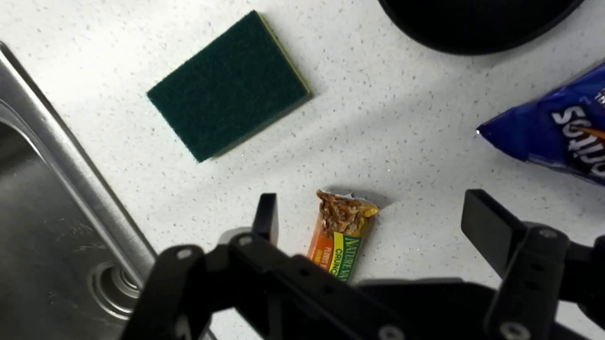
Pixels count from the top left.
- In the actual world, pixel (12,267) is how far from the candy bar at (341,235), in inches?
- 23.4 in
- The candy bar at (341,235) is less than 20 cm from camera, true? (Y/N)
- N
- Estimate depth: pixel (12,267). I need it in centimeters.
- 56.8 cm
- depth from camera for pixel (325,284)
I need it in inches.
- 3.4 in
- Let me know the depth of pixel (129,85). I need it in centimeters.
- 29.0 cm
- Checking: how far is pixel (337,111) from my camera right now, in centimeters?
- 27.5 cm
